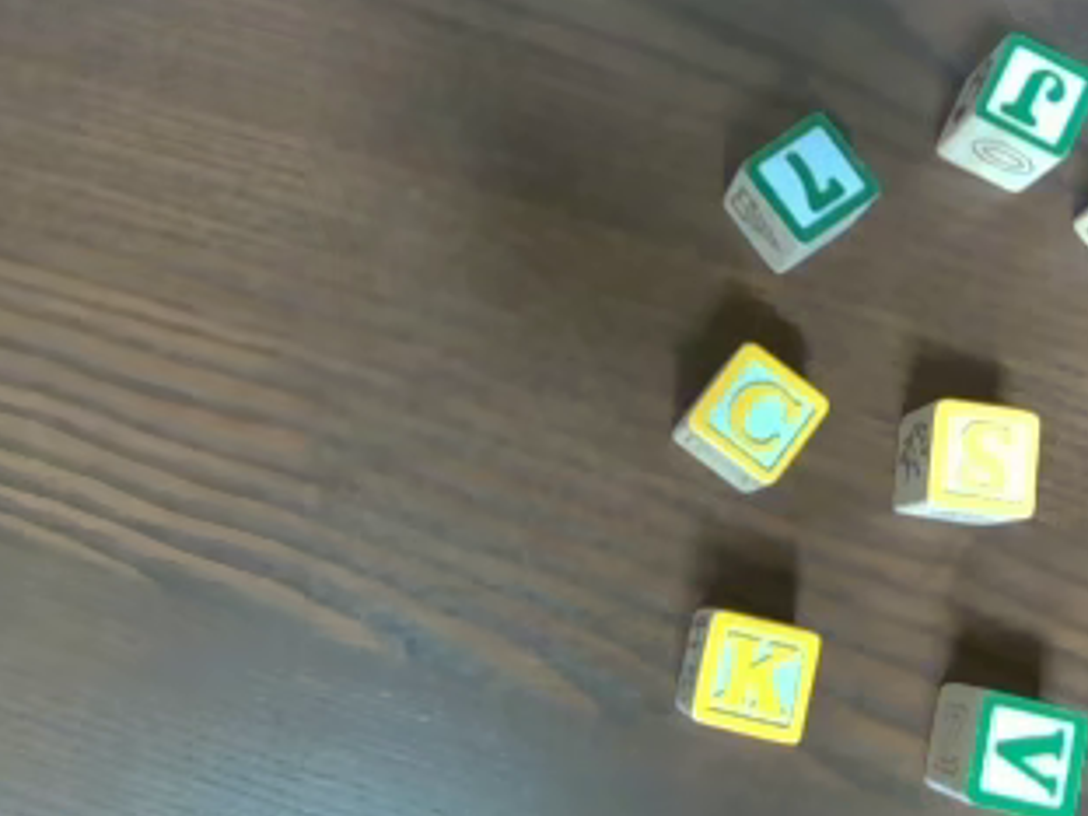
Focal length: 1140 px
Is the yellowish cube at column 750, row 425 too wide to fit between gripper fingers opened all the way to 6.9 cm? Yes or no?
no
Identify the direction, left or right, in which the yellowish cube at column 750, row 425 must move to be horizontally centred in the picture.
left
